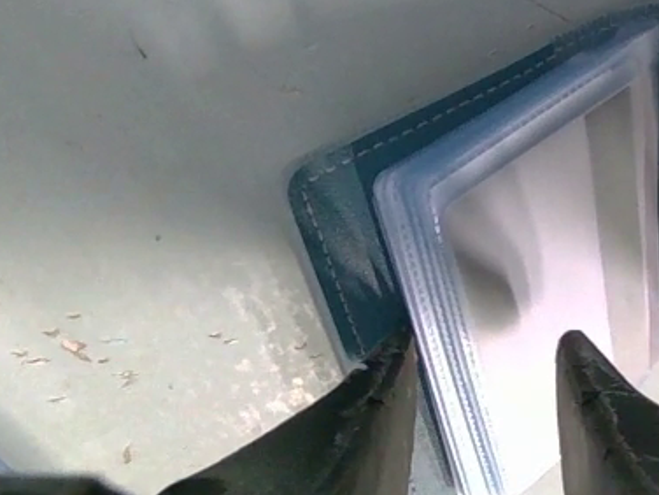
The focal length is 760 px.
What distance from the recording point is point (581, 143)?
0.14 m

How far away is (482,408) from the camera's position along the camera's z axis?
157 millimetres

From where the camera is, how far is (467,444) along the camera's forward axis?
16.3 cm

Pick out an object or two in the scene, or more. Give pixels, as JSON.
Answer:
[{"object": "clear sleeves", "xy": [535, 216]}]

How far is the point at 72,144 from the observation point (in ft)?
0.41

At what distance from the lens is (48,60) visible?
0.12 metres

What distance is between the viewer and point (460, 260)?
0.14 meters

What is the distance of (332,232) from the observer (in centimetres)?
14.6

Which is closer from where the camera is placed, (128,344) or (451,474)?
(128,344)

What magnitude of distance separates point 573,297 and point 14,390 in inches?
4.22

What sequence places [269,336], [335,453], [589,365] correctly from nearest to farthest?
[335,453] → [589,365] → [269,336]

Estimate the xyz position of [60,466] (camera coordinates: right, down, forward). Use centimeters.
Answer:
(-5.0, 4.2, 15.8)

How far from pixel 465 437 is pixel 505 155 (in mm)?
66

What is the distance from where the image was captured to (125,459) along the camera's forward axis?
162 mm

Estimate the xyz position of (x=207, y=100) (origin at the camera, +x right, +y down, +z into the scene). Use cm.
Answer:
(-1.9, -2.4, 12.9)

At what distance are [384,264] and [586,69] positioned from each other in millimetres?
53

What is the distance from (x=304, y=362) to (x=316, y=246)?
0.03 m

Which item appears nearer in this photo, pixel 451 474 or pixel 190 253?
pixel 190 253
